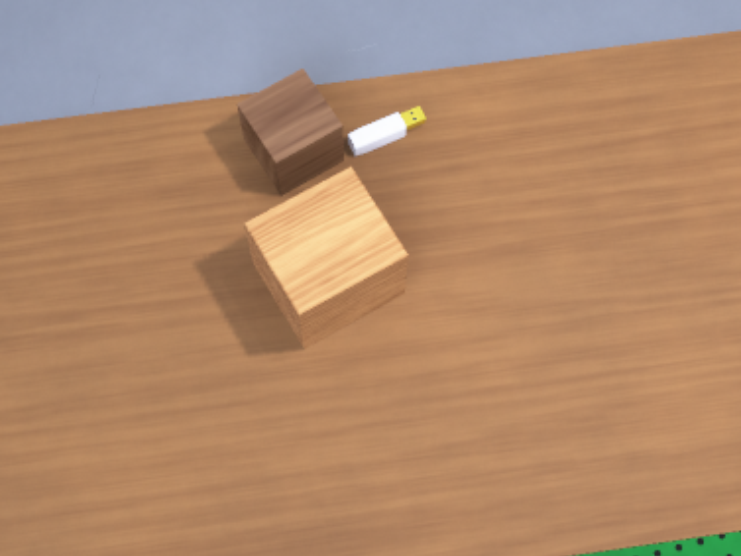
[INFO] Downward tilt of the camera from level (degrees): 69
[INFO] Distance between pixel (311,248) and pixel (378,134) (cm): 10
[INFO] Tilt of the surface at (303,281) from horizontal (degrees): 0
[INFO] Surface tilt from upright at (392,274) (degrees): 1
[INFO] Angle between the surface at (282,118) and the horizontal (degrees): 0
